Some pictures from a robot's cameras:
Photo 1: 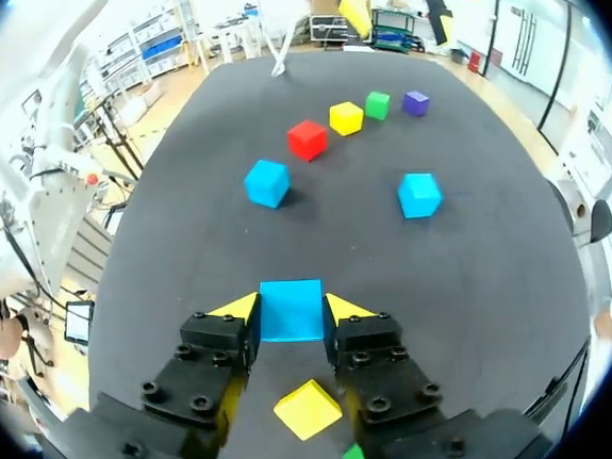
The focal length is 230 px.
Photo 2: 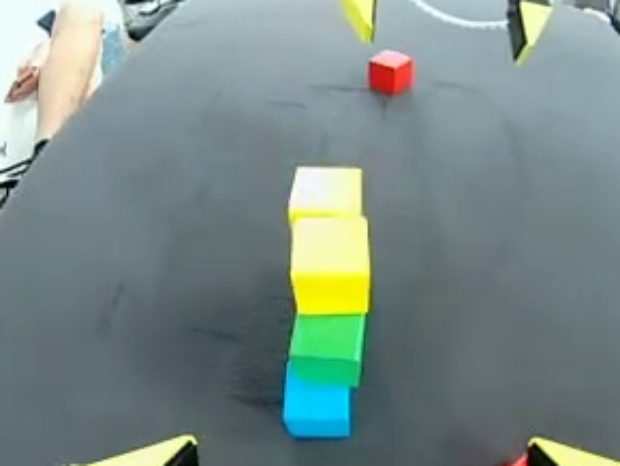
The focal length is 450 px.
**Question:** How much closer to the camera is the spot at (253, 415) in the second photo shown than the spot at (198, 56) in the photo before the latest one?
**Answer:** 2.528 metres

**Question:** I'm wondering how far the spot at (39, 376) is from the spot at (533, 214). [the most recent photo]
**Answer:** approx. 0.364 metres

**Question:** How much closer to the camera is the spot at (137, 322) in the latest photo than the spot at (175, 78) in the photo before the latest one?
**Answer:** 2.350 metres

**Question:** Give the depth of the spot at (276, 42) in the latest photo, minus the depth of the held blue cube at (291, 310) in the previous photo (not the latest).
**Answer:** 0.403 metres

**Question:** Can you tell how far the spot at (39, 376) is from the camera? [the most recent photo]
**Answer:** approx. 0.248 metres

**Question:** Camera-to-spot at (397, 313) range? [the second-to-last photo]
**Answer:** approx. 0.158 metres

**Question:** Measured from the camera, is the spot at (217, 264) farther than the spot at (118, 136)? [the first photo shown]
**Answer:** no

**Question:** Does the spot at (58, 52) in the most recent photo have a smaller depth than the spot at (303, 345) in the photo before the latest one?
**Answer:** no

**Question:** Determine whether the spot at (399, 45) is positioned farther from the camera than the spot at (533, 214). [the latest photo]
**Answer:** yes

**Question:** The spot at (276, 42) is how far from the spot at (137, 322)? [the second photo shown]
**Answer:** approx. 0.375 metres

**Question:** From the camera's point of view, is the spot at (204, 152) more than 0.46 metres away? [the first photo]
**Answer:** no

